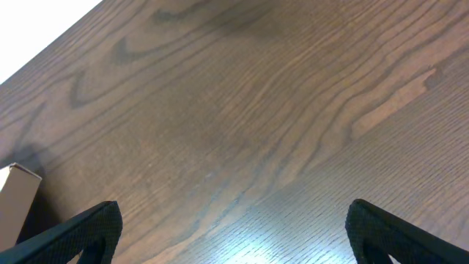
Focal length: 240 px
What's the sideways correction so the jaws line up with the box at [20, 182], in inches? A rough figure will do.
It's 11 in to the left.
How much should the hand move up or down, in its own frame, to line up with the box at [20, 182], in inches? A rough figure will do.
It's 5 in down.
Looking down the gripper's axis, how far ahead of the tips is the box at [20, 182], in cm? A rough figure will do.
Around 17 cm to go.
